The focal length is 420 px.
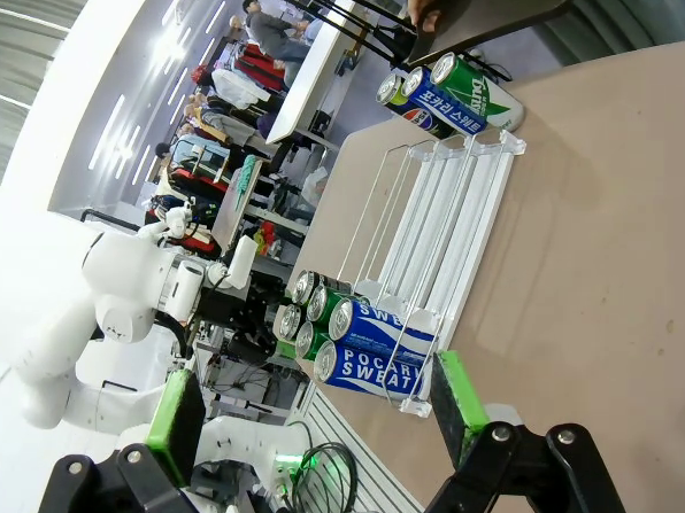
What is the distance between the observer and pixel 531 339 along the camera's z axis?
1.313 ft

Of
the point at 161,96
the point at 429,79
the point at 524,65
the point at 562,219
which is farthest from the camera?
the point at 161,96

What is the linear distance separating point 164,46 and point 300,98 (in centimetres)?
357.5

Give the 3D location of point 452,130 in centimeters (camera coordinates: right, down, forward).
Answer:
(18.4, -21.1, 66.1)

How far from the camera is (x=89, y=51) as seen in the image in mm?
3277

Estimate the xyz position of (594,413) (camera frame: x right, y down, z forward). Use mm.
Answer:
(223, 138, 303)

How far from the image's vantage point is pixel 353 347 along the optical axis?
47.4cm

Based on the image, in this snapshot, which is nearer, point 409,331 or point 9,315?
point 409,331

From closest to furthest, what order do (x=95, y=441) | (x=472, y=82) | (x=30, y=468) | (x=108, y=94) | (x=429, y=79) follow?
(x=472, y=82)
(x=429, y=79)
(x=30, y=468)
(x=95, y=441)
(x=108, y=94)

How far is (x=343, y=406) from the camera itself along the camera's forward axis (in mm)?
672

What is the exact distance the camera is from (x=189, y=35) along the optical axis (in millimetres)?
4663

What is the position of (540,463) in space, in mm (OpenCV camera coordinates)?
(54, 56, 95)

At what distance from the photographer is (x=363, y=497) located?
0.749 meters

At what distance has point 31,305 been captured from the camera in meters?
3.135

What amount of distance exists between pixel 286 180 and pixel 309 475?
11.165ft

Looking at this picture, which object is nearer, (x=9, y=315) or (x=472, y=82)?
(x=472, y=82)

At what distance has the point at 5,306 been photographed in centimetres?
300.5

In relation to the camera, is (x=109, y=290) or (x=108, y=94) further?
(x=108, y=94)

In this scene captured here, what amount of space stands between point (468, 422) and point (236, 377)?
11.161 ft

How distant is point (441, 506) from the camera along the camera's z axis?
0.078m

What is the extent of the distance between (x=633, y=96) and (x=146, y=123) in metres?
5.311

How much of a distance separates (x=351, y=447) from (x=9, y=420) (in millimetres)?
3424

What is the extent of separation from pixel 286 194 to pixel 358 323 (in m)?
3.496
